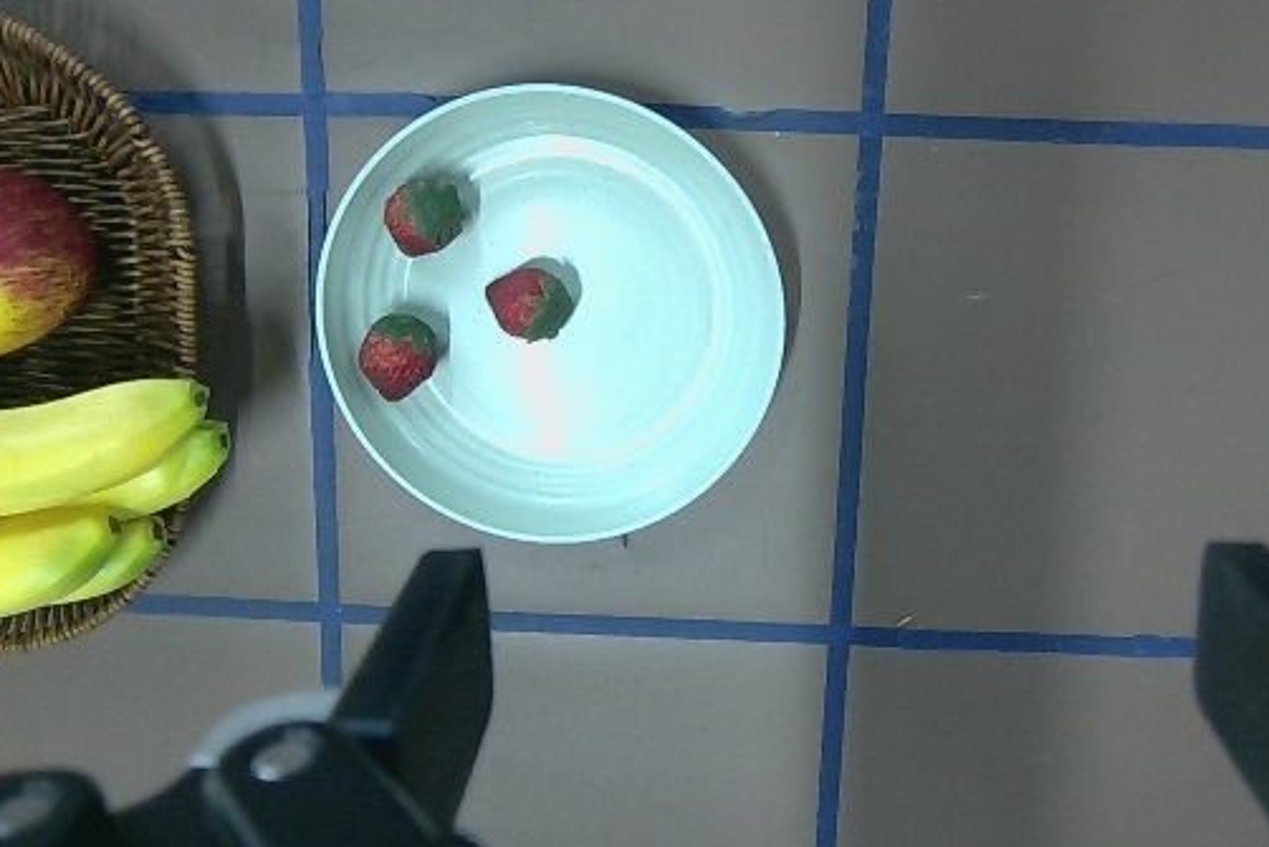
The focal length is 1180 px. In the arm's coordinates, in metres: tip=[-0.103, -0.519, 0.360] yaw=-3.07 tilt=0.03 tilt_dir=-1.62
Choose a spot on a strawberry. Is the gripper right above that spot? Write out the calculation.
Strawberry: pixel (400, 347)
Spot straight below the gripper: (799, 225)
Gap right in the picture ≈ -0.166 m
Gap up in the picture ≈ -0.043 m
Picture right, in the arm's axes = (cos(yaw), sin(yaw)) = (cos(-3.07), sin(-3.07)) = (-0.997, -0.072)
Picture up, in the arm's axes = (-sin(yaw), cos(yaw)) = (0.072, -0.997)
Move = gap right × picture right + gap up × picture up = -0.166 × (-0.997, -0.072) + (-0.043) × (0.072, -0.997) = (0.162, 0.055) m
Target = tip + move = (-0.103, -0.519) + (0.162, 0.055) = (0.059, -0.464) m
Distance to move = √(0.162² + 0.055²) = 0.171 m
Lined up (within 0.02 m)? 0.171 ≥ 0.02, so no
